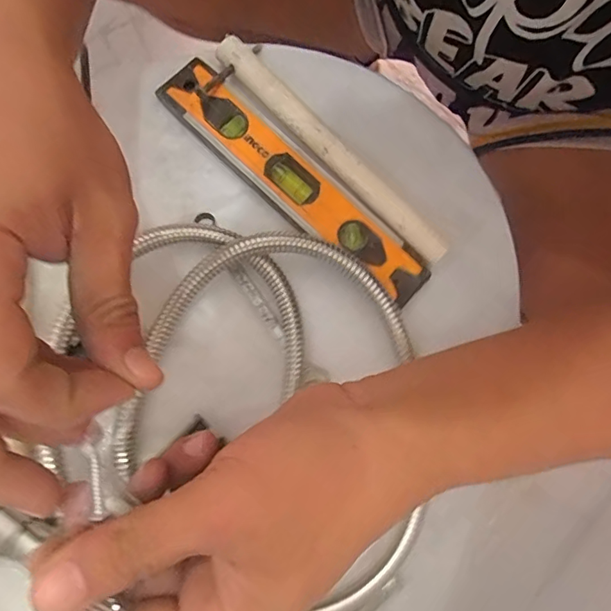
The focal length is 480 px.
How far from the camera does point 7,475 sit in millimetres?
156

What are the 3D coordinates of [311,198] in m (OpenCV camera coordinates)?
(0.004, -0.071, 0.319)

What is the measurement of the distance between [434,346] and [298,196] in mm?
137

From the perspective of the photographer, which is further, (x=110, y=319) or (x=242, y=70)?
(x=242, y=70)

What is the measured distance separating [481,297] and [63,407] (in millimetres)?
269

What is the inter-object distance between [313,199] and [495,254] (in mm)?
132

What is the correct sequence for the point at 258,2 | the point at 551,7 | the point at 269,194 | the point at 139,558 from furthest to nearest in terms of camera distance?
1. the point at 258,2
2. the point at 269,194
3. the point at 551,7
4. the point at 139,558

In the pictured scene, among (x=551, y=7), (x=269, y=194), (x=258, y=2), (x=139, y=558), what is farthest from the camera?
(x=258, y=2)

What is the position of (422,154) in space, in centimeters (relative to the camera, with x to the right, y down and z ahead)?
(8.3, -10.8, 34.3)

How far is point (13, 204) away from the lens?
0.142 meters

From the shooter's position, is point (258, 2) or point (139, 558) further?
point (258, 2)

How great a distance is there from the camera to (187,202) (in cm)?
32.6

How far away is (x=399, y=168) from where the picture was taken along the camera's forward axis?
342 millimetres

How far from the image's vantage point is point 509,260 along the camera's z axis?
1.091 ft

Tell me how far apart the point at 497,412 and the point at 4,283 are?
0.176 m

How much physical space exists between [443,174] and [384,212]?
0.062 m

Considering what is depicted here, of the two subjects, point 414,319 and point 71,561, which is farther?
point 414,319

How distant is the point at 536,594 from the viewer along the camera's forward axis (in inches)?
20.65

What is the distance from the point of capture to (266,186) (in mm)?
317

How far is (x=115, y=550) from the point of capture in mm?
157

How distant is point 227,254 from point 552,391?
0.192 m

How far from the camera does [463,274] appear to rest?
0.336 m

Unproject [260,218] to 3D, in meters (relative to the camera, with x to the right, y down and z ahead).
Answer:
(-0.031, -0.060, 0.334)
